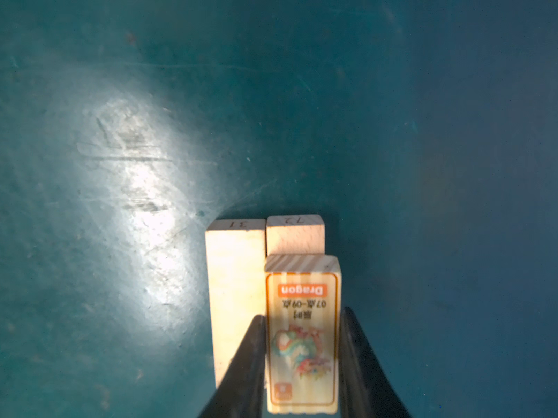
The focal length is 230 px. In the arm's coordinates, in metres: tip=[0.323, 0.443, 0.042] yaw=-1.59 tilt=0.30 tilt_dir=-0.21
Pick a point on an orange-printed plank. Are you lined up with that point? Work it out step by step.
Orange-printed plank: pixel (301, 325)
Where the gripper would land: (288, 325)
Error right in the picture ≈ 0.006 m
Error up in the picture ≈ 0.002 m
Picture right, in the arm's axes = (cos(yaw), sin(yaw)) = (cos(-1.59), sin(-1.59)) = (-0.019, -1.000)
Picture up, in the arm's axes = (-sin(yaw), cos(yaw)) = (1.000, -0.019)
Move = error right · picture right + error up · picture up = 0.006 · (-0.019, -1.000) + 0.002 · (1.000, -0.019) = (0.002, -0.006) m
New position = tip + move = (0.323, 0.443) + (0.002, -0.006) = (0.325, 0.437) m
Distance to move = √(0.002² + (-0.006)²) = 0.006 m
Lined up (within 0.02 m)? 0.006 < 0.02, so yes
